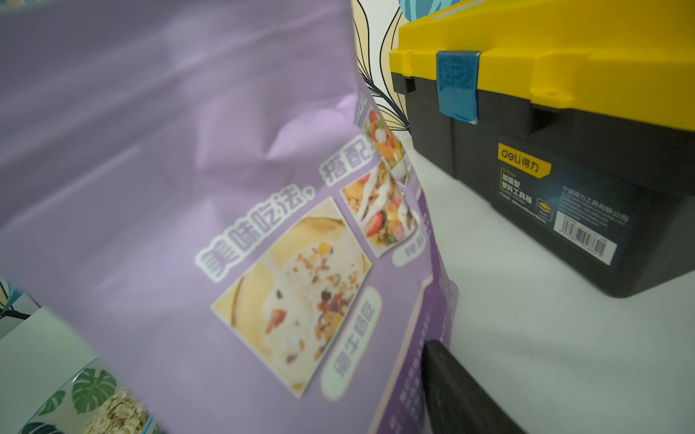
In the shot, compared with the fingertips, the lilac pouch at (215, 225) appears higher.
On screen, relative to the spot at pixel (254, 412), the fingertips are higher.
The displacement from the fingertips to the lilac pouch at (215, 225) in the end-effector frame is 3 centimetres left, 6 centimetres up and 2 centimetres back.
